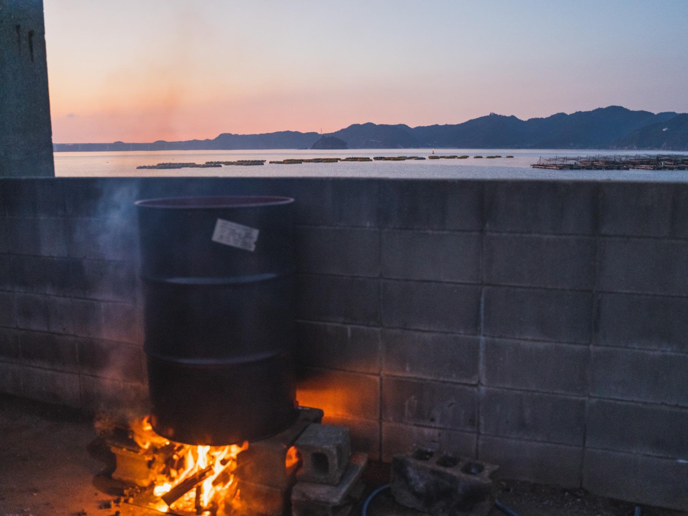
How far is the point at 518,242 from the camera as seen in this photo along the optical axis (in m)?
2.96

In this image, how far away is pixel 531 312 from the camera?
299 centimetres

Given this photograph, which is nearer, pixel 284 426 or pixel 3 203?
pixel 284 426

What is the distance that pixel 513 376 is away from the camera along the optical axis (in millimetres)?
3057

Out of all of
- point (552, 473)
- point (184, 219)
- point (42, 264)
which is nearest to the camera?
point (184, 219)

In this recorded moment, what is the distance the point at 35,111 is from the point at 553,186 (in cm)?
485

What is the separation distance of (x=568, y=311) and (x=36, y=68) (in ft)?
16.9

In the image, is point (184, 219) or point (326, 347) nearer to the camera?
point (184, 219)

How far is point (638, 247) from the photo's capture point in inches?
109

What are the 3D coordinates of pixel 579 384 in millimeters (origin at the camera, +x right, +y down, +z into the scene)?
(1317, 709, 2942)

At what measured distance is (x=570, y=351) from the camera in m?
2.94

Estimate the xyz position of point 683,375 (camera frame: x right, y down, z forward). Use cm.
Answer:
(180, 63, 279)

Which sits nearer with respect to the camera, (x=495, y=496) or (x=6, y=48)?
(x=495, y=496)

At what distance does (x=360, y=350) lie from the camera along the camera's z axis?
3.35 meters

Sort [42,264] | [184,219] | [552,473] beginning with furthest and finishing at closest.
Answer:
1. [42,264]
2. [552,473]
3. [184,219]

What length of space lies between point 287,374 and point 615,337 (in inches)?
71.6

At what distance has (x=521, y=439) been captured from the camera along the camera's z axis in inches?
122

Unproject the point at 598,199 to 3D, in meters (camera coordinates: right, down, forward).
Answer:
(1.35, -0.31, 2.80)

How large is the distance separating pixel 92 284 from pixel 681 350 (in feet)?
12.8

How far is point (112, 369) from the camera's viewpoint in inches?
159

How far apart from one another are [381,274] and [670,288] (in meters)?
1.56

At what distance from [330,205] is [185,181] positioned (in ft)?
3.57

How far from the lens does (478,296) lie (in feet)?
10.0
